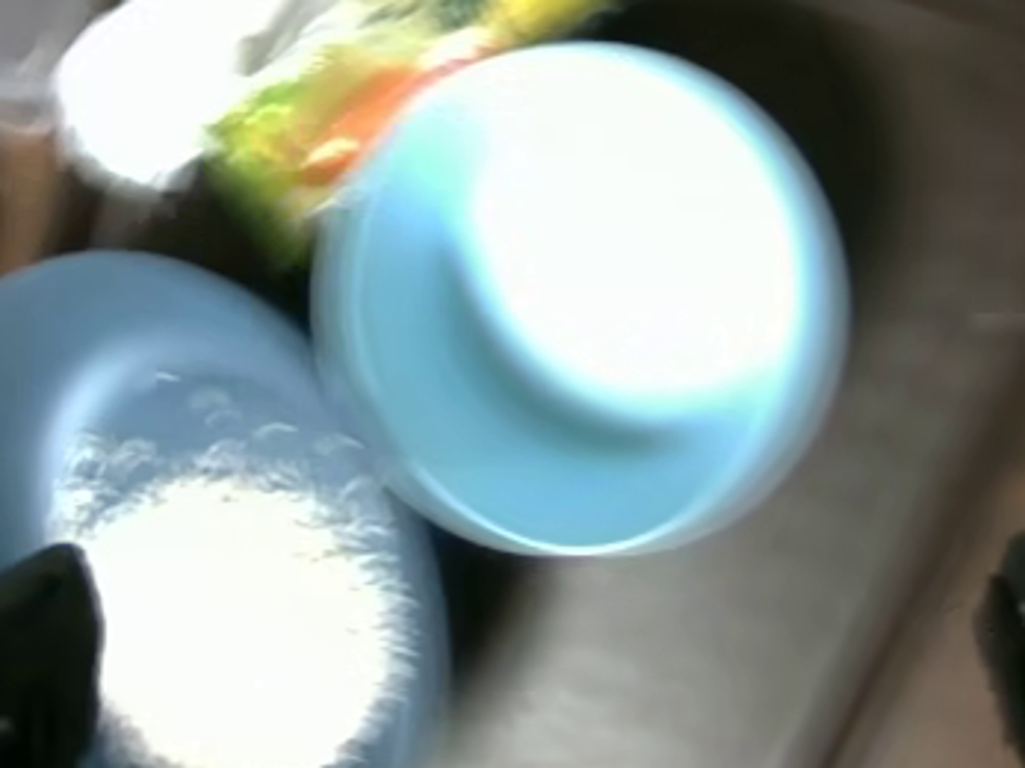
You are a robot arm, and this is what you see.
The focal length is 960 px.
Prompt: Does the small light-blue bowl seen at (556, 456) have a width larger than 10 cm? Format: JSON
Response: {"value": true}

Prompt: Find the distance between the small light-blue bowl seen at (556, 456) and the camera. Use cm. Format: JSON
Response: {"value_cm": 26.4}

